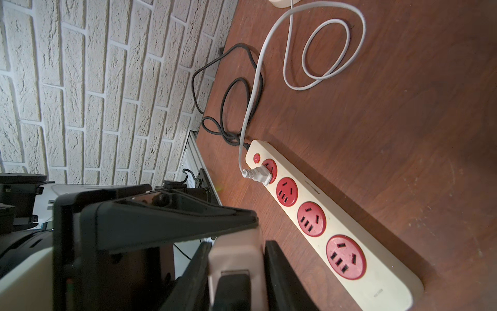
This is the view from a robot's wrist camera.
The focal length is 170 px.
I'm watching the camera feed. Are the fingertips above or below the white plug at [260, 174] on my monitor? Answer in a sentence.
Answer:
In the image, the fingertips are below the white plug at [260, 174].
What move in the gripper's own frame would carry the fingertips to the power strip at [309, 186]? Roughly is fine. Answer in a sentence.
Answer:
In the end effector's frame, the offset from the fingertips to the power strip at [309, 186] is 86 mm to the right, 46 mm down and 118 mm forward.
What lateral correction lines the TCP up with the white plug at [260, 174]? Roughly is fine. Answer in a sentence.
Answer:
Taken left-right from the claw, the white plug at [260, 174] is located 28 mm to the right.
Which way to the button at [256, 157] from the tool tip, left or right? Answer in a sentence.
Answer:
From the hand's current position, the button at [256, 157] is to the right.
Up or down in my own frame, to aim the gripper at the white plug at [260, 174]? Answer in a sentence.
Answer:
To aim directly at the white plug at [260, 174], the end effector must shift, in its own frame, down.
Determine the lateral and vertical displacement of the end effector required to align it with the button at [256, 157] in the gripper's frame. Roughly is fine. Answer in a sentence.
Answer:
In the tool frame, pointing the fingers straight at the button at [256, 157] calls for a shift of 25 mm to the right and 54 mm down.
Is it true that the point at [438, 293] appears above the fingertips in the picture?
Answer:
No.
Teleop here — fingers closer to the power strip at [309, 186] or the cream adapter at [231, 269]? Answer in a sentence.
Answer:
Comparing the power strip at [309, 186] with the cream adapter at [231, 269], the fingertips are nearer to the cream adapter.
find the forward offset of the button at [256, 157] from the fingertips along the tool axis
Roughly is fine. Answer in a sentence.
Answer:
The approach-axis offset between the TCP and the button at [256, 157] is 203 mm.
